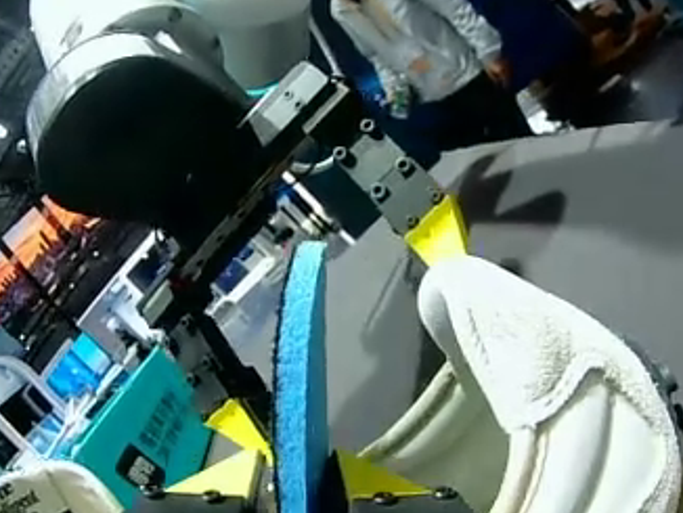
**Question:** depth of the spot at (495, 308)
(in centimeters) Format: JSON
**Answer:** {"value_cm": 8.9}

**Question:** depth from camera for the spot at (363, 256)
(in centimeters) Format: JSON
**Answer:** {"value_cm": 76.6}

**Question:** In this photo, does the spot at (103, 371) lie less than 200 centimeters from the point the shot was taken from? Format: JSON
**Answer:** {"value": false}

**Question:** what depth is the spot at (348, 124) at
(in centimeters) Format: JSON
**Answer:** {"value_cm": 16.0}

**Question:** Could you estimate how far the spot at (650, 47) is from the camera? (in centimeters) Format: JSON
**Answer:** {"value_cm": 244.2}

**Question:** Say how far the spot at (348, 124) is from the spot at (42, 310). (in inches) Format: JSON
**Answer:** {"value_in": 257.5}

